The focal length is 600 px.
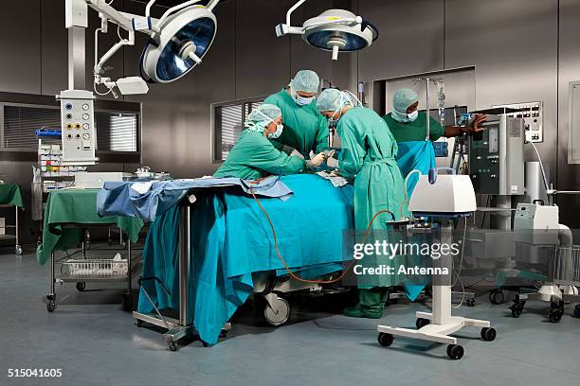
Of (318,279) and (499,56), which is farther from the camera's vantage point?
(499,56)

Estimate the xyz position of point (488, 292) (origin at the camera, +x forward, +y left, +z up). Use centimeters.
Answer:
(527, -176, -88)

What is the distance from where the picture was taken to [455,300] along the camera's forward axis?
482 cm

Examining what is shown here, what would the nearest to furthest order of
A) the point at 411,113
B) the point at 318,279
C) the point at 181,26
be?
the point at 181,26, the point at 318,279, the point at 411,113

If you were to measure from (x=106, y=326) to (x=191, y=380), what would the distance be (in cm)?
135

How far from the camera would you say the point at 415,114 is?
16.8 feet

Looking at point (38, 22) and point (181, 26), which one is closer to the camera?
point (181, 26)

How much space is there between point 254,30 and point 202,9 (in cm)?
647

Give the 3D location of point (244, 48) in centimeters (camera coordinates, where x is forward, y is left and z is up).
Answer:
(937, 71, 227)

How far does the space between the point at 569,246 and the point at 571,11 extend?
2.48m

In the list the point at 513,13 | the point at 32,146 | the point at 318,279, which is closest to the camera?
the point at 318,279

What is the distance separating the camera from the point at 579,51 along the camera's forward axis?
5.63 metres

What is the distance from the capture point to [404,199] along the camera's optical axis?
432cm

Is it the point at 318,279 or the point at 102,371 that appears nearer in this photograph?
the point at 102,371

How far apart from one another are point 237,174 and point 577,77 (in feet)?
11.7

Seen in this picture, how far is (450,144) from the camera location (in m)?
6.84

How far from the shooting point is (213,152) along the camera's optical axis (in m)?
10.1

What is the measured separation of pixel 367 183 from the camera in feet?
13.6

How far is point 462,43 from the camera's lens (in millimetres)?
6602

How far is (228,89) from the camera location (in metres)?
9.69

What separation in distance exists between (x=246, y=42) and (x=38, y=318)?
6.15m

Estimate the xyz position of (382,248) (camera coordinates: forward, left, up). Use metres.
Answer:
(4.29, -0.67, -0.40)

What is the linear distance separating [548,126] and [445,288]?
3204 millimetres
